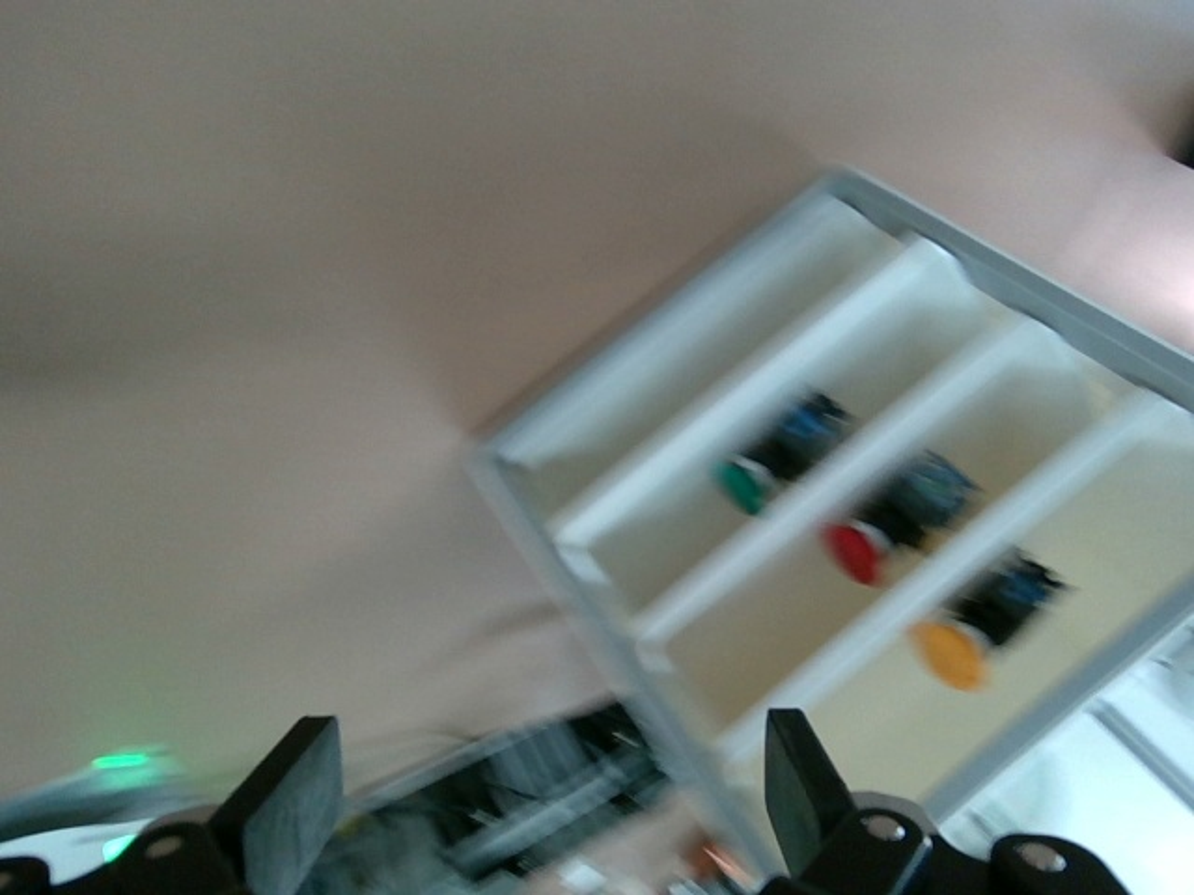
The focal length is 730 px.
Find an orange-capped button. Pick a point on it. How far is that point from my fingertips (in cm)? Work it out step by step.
Where the fingertips would meet: pixel (557, 728), depth ≈ 16.4 cm
Orange-capped button: pixel (954, 646), depth ≈ 35.9 cm
Ahead = object depth − fingertip depth = 35.9 − 16.4 = 19.5 cm
Right of the fingertips ≈ 18.6 cm
Down from the fingertips ≈ 3.3 cm
Distance = √(ahead² + right² + down²) = √(19.5² + 18.6² + 3.3²) = 27.1 cm
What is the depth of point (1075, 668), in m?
0.32
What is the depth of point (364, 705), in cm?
56.5
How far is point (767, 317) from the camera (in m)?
0.41
